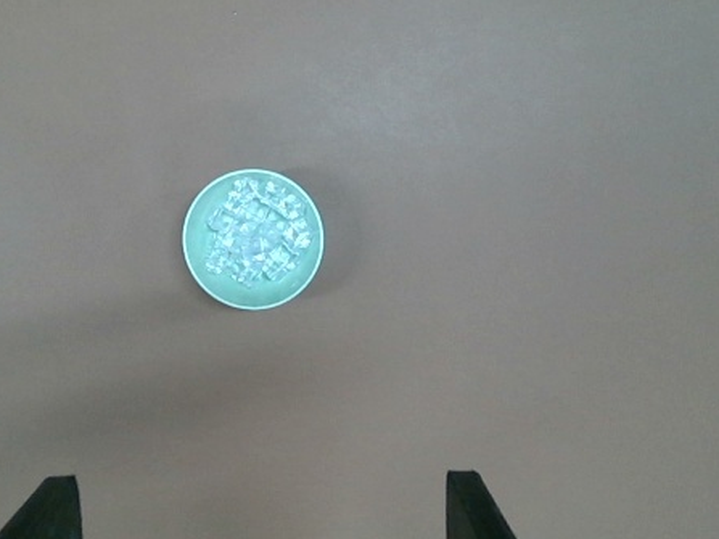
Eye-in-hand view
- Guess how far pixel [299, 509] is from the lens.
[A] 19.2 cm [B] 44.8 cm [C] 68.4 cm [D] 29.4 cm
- [C] 68.4 cm
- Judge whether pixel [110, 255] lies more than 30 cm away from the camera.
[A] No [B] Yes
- [B] Yes
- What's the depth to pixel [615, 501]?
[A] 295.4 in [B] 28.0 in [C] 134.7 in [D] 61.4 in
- [B] 28.0 in
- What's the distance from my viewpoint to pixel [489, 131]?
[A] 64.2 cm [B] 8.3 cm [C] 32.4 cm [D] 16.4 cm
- [A] 64.2 cm
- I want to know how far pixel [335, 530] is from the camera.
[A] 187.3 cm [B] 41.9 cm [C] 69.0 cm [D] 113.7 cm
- [C] 69.0 cm
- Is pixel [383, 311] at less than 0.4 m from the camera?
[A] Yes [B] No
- [B] No
